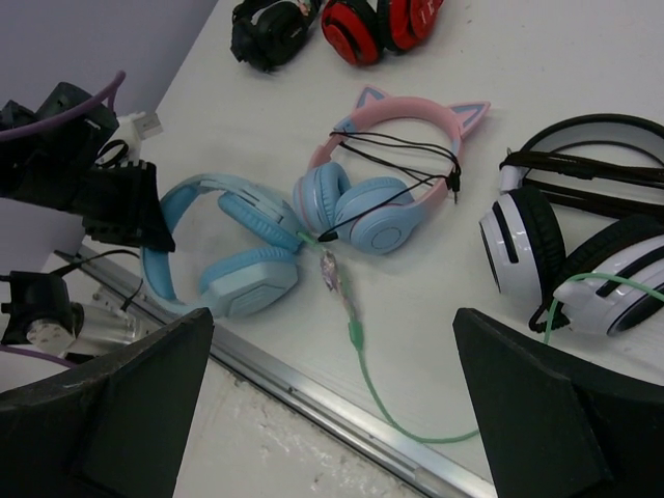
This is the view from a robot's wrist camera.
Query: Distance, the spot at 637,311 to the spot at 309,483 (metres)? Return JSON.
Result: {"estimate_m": 0.328}
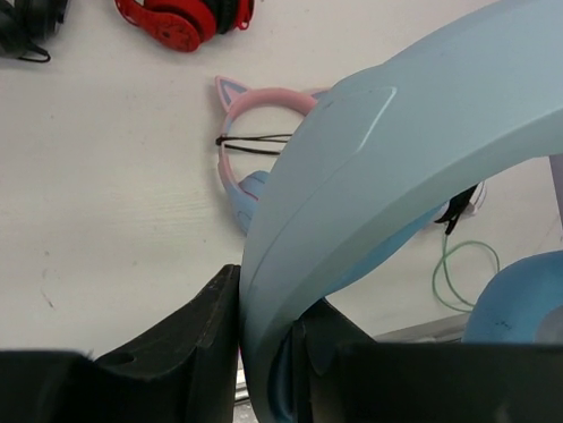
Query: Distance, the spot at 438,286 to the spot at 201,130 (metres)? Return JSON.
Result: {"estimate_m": 0.420}
